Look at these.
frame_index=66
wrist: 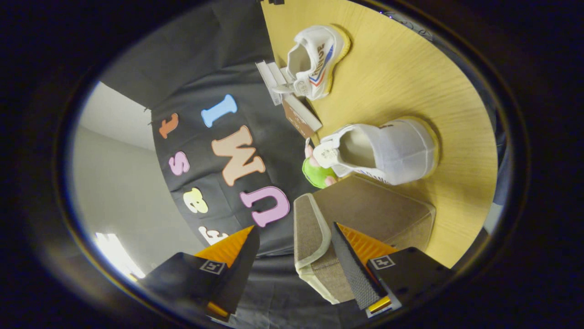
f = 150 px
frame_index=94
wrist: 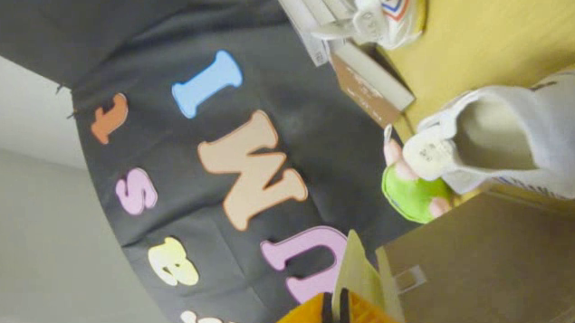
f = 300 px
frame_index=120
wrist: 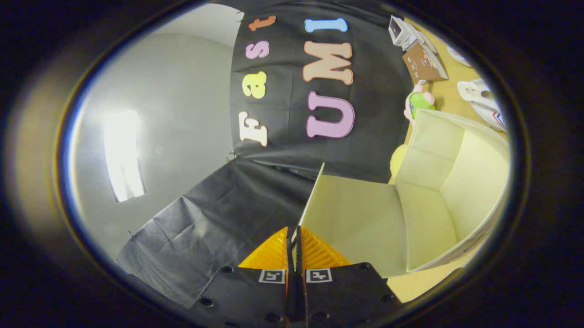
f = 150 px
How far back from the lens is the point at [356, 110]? I'd say 77.5 cm.
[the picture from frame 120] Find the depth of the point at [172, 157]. Close to 103.2 cm.
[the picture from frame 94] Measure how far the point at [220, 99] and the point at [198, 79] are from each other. Somewhere around 15.1 cm.
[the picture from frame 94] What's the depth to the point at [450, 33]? 23.2 cm or so.
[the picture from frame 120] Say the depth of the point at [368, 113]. I'd estimate 75.4 cm.
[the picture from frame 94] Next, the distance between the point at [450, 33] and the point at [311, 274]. Around 100.3 cm.
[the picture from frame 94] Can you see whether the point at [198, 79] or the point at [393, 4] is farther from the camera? The point at [198, 79].
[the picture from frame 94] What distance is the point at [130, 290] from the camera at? It's 126.7 cm away.
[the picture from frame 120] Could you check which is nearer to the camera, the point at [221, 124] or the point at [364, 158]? Closer: the point at [364, 158]
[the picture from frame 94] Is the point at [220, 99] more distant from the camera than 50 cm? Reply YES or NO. YES.
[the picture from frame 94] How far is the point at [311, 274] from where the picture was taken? The depth is 101.5 cm.
